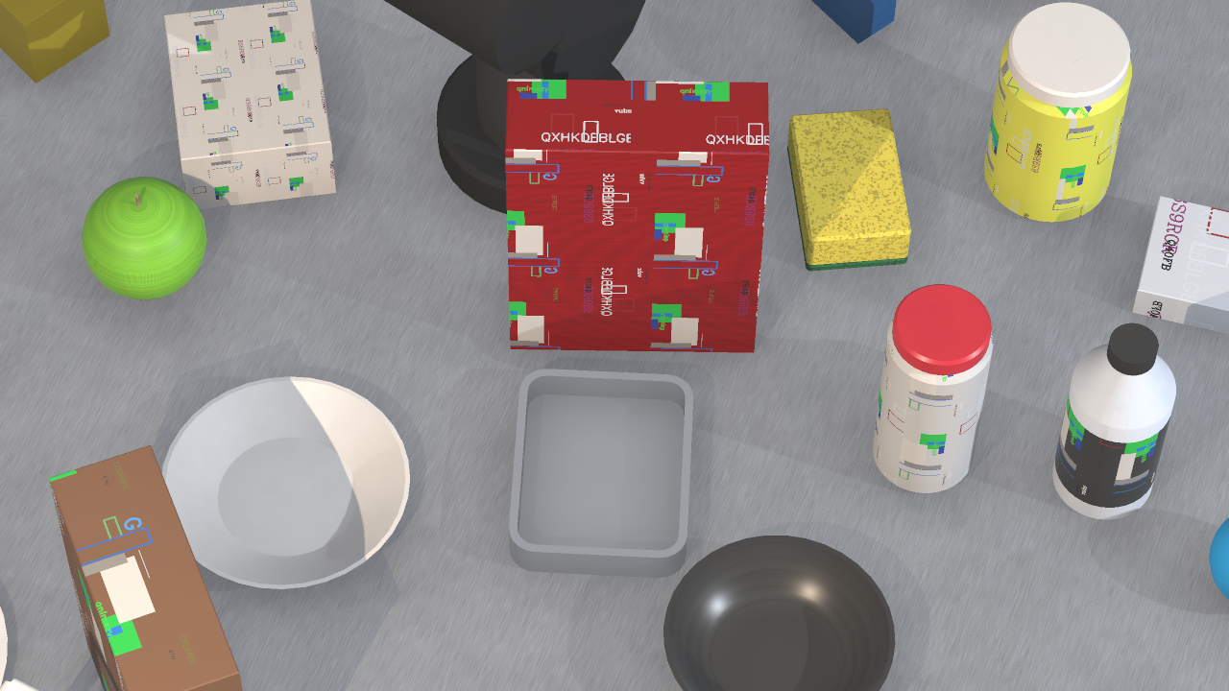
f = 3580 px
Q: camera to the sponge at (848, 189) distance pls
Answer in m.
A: 2.38 m, roughly.
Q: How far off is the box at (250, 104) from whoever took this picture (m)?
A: Roughly 2.39 m from the viewpoint.
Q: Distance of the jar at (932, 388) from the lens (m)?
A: The depth is 2.19 m.
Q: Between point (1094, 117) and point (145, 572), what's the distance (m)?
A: About 0.70 m.
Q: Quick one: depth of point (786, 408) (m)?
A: Around 2.33 m.
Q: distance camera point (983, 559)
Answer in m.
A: The depth is 2.27 m.
